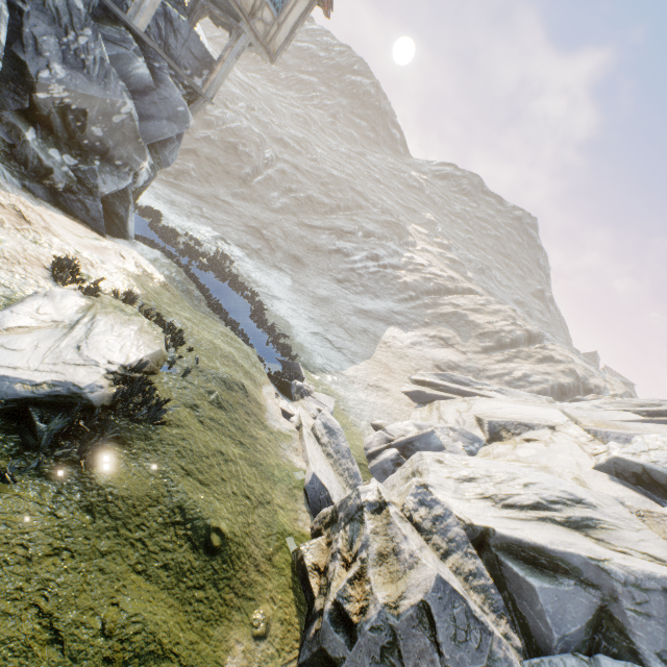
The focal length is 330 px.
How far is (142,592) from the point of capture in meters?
3.74

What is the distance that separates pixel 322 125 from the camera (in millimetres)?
79938

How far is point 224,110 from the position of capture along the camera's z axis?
37.2 meters

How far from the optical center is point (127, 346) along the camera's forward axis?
5840mm

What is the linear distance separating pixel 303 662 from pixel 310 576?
1077 millimetres

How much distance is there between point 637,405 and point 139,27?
2768cm

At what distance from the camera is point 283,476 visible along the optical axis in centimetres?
757

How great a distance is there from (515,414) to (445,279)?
92.6 feet

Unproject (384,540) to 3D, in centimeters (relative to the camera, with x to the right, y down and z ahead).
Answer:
(83, 338, 545)

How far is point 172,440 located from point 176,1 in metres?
18.2

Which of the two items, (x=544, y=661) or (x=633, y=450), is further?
(x=633, y=450)

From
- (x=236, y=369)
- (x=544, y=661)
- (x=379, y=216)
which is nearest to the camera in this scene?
(x=544, y=661)

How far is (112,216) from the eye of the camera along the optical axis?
38.8 feet

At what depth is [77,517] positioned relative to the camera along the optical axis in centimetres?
377

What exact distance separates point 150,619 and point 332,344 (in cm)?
1745

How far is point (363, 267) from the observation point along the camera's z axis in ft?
111

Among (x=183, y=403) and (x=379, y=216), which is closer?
(x=183, y=403)

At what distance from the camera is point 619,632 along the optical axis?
5.85 m

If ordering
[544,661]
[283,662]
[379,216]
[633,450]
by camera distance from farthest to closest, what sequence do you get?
[379,216], [633,450], [544,661], [283,662]

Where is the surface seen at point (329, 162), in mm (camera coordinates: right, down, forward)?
(-608, -28595, 55625)

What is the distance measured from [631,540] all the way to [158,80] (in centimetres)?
2009

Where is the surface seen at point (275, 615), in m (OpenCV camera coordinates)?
(-0.85, 4.15, 4.91)

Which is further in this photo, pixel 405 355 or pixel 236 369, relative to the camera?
pixel 405 355
